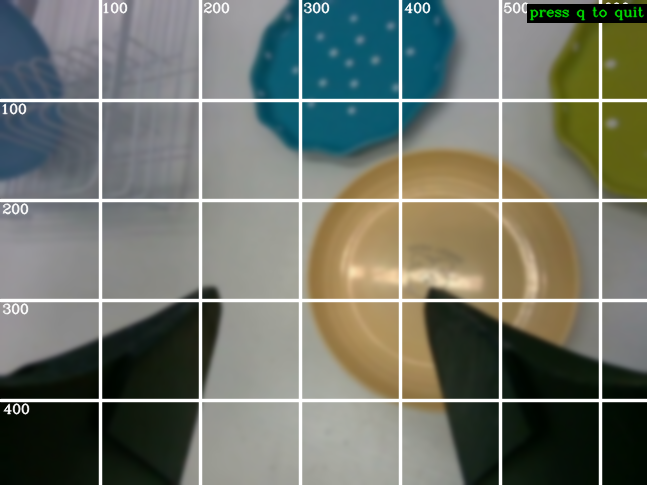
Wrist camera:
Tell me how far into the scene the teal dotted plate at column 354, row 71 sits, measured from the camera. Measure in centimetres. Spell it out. thirty-eight centimetres
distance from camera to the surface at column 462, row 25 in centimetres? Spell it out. thirty-six centimetres
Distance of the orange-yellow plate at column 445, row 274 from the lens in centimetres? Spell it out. thirty-two centimetres
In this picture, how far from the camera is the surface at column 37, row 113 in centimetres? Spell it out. forty-six centimetres
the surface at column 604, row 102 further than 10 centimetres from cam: yes
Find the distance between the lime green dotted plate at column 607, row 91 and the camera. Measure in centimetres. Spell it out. twenty-nine centimetres
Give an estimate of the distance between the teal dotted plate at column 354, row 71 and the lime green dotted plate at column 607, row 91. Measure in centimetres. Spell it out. twenty-one centimetres
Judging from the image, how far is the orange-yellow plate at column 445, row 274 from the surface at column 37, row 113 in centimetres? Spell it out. forty-nine centimetres
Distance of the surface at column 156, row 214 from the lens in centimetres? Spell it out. forty-four centimetres
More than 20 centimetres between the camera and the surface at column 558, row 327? yes
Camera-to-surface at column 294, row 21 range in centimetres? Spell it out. forty-one centimetres
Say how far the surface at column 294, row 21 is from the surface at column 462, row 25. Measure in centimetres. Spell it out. seventeen centimetres
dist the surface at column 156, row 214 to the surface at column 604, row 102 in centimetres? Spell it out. forty-three centimetres
